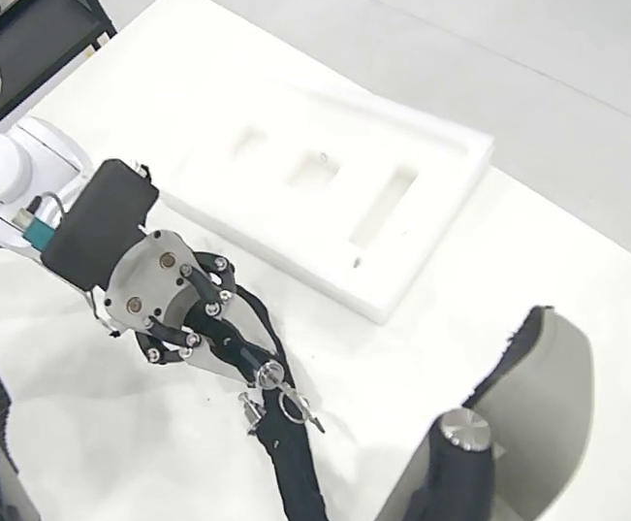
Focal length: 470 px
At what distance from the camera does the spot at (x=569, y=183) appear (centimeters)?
About 124.0 centimeters.
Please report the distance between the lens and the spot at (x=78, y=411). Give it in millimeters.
About 456 millimeters.
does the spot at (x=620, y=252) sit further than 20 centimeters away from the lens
Yep.
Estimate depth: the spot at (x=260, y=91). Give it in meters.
About 0.559 meters.
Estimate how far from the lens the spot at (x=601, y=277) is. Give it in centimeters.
About 44.6 centimeters.
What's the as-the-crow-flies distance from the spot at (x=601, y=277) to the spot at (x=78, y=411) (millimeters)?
About 533 millimeters.
